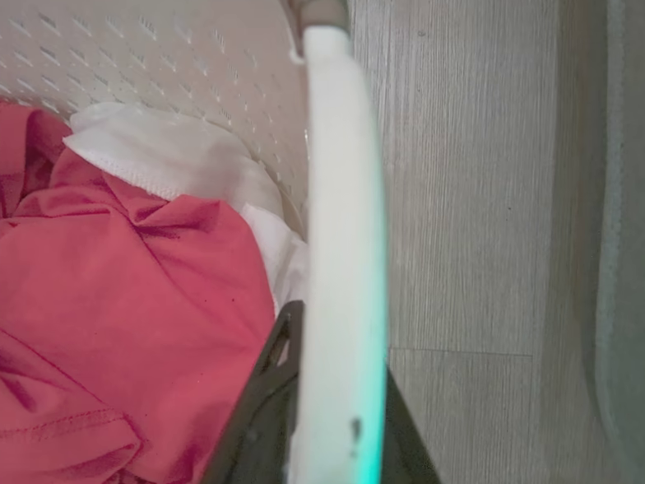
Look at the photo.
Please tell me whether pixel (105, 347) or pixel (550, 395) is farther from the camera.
Pixel (550, 395)
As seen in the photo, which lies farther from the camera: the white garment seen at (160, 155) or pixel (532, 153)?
Pixel (532, 153)
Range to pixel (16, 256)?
0.150 m
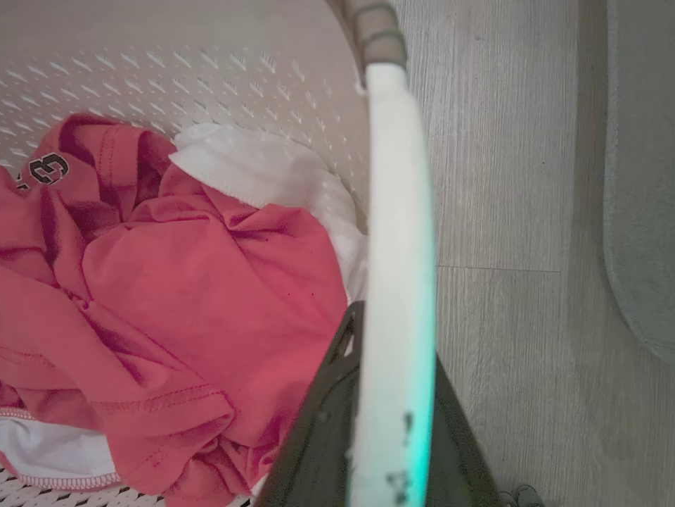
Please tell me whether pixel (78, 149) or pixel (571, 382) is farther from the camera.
Pixel (571, 382)
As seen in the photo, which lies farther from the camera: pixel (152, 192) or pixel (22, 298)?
Pixel (152, 192)
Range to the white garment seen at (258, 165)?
0.174 m
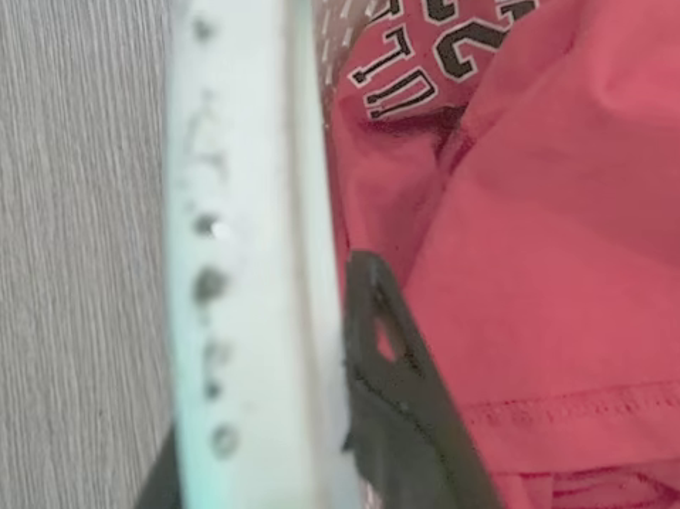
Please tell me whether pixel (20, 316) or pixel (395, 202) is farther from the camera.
Pixel (20, 316)
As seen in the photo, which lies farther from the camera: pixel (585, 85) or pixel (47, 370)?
Pixel (47, 370)
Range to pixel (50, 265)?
0.338 m
